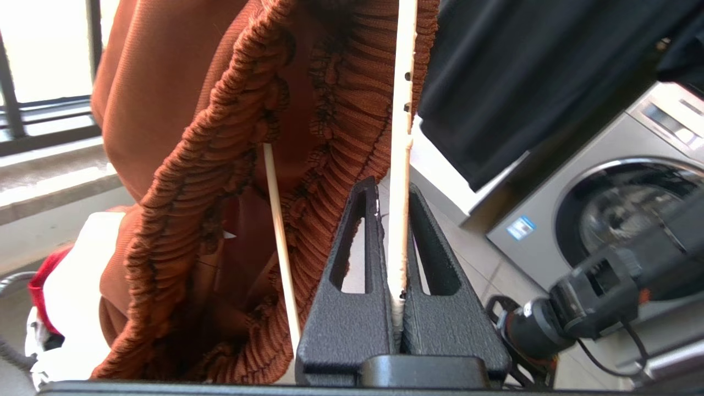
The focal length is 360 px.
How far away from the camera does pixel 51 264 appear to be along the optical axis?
509 mm

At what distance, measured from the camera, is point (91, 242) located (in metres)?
0.506

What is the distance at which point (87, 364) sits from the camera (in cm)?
45.1

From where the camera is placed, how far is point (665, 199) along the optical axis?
112.7 centimetres

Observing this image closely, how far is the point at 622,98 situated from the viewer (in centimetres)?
112.0

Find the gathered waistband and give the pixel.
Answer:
[202,145]

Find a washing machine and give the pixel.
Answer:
(605,209)

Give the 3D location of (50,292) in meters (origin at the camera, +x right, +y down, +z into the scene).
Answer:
(-0.411, 0.122, 0.480)

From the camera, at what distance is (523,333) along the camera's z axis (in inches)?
22.04

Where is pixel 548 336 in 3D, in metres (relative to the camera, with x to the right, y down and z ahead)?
(0.295, 0.202, 0.531)

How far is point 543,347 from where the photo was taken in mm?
542

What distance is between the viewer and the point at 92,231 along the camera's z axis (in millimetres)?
516
